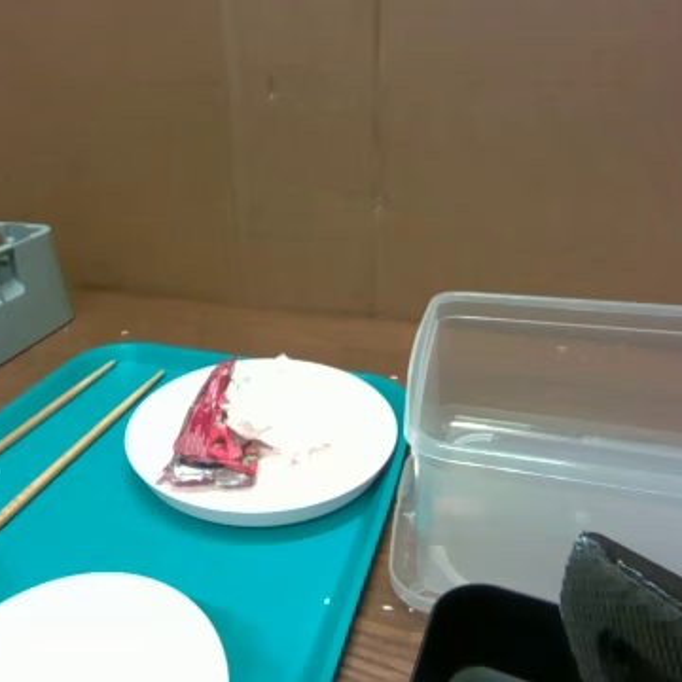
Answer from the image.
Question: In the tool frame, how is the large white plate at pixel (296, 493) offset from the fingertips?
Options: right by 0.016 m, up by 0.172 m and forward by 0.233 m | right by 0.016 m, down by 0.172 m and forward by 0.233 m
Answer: right by 0.016 m, down by 0.172 m and forward by 0.233 m

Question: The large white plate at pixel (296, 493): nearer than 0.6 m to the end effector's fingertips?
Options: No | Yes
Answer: Yes

